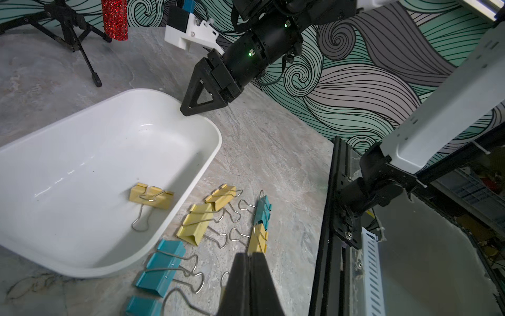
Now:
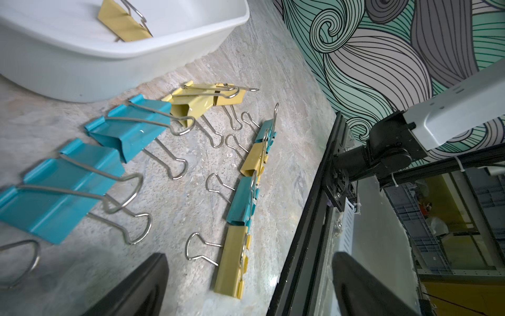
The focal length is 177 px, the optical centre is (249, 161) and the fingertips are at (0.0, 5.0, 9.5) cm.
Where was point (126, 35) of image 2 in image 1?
[148, 201]
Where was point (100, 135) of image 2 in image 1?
[144, 288]
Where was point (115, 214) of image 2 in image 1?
out of view
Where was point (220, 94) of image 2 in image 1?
[216, 205]
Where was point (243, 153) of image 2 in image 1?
[246, 240]
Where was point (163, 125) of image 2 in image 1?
[178, 269]
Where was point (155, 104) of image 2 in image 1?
[172, 246]
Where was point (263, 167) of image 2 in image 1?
[265, 245]
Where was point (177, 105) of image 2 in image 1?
[187, 236]
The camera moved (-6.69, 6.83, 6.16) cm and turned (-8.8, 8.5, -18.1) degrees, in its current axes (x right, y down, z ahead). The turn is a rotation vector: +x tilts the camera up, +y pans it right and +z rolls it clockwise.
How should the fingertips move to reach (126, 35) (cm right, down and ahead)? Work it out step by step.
In image 1: (148, 201)
Lens distortion: small, but non-square pixels can throw off triangulation
Depth by eye ~ 15.3 cm
Right of the camera ~ -10.6 cm
Down from the camera ~ -10.2 cm
Offset = (right, down, depth) - fingertips = (-10.6, -10.2, 15.3) - (0.0, 5.0, 9.5) = (-10.6, -15.2, 5.8) cm
Between the fingers? no
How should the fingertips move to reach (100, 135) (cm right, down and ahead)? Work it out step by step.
In image 1: (144, 288)
Lens distortion: small, but non-square pixels can throw off triangulation
Depth by eye ~ 11.7 cm
Right of the camera = (x - centre x) * depth / focal length = (100 - 249) * 11.7 / 177 = -9.8 cm
Down from the camera = (y - centre y) * depth / focal length = (135 - 161) * 11.7 / 177 = -1.7 cm
Offset = (right, down, depth) - fingertips = (-9.8, -1.7, 11.7) - (0.0, 5.0, 9.5) = (-9.8, -6.7, 2.2) cm
Between the fingers? no
